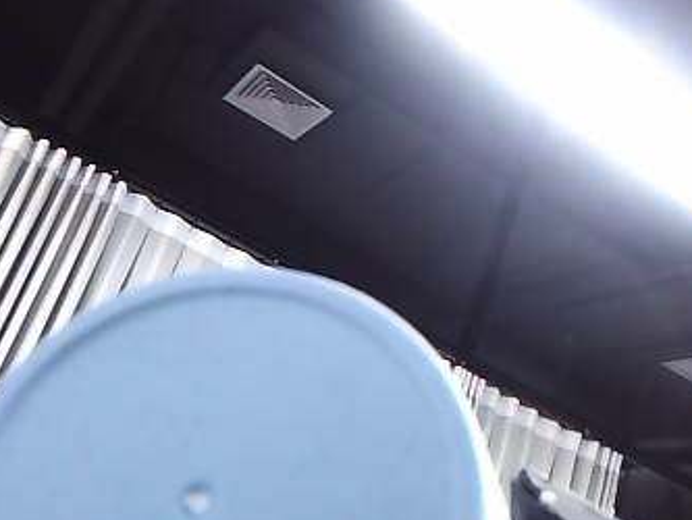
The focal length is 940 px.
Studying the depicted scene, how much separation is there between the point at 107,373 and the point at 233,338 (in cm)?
1.4

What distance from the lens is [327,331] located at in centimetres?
9.9

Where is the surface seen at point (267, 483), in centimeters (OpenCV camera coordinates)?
(-0.8, 2.2, 9.0)

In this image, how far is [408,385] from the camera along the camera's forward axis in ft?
0.311

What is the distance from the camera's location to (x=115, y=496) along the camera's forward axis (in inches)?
3.53

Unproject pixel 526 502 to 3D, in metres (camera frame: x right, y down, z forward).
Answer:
(0.024, 0.032, 0.124)

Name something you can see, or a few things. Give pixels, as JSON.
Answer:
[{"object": "vent", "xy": [277, 100]}, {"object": "bright ceiling light", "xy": [587, 75]}]

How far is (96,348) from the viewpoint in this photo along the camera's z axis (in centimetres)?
10.0

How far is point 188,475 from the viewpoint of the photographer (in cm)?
9.1

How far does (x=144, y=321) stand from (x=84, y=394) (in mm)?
10

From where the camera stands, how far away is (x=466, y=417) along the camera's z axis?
0.093 meters

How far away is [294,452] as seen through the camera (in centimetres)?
9.1

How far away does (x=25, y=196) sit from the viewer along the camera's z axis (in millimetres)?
2884
